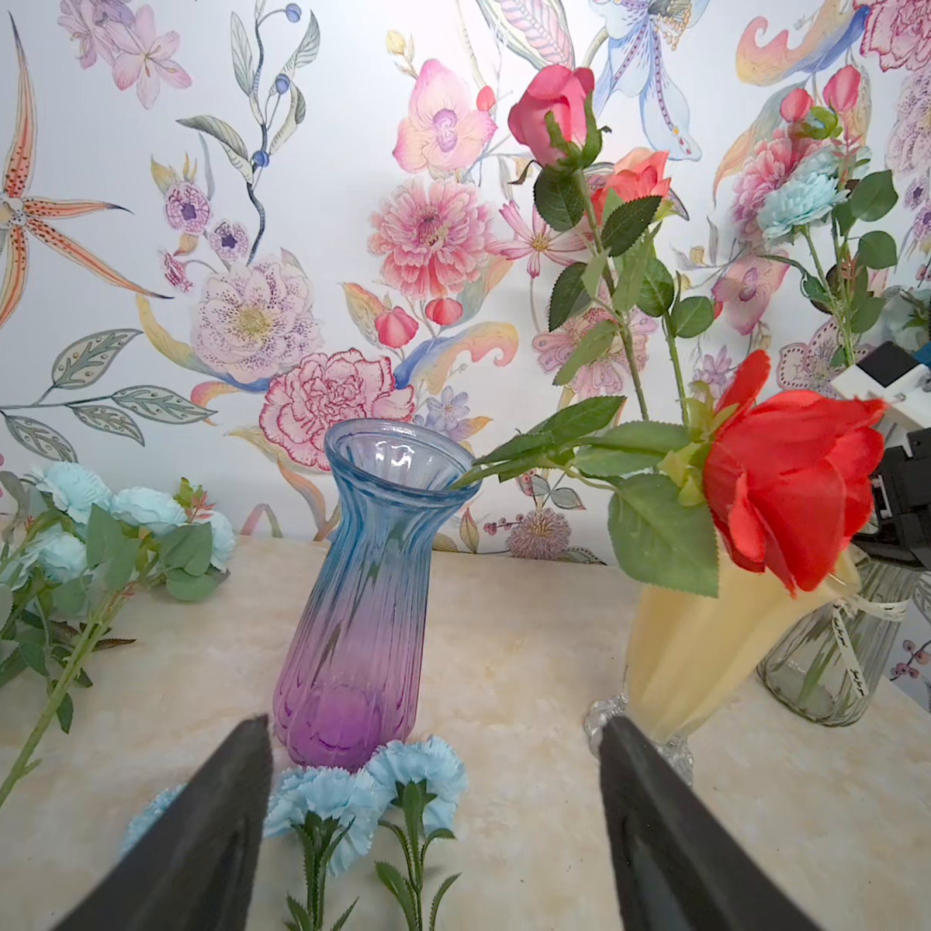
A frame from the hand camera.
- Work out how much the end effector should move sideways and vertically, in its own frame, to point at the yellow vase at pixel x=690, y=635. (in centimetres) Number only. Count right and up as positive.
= (16.8, -17.0)
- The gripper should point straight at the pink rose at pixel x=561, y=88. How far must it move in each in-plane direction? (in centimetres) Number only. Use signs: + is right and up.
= (7.6, 13.0)
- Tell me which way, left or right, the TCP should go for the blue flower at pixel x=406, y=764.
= left
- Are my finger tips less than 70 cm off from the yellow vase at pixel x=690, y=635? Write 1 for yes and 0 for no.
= 1
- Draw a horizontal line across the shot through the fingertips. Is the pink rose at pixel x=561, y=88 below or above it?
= above
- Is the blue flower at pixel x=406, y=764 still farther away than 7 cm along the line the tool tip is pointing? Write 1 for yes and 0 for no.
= 1
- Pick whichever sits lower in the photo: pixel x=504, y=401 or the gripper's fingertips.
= the gripper's fingertips
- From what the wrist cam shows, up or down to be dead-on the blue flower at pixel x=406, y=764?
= down
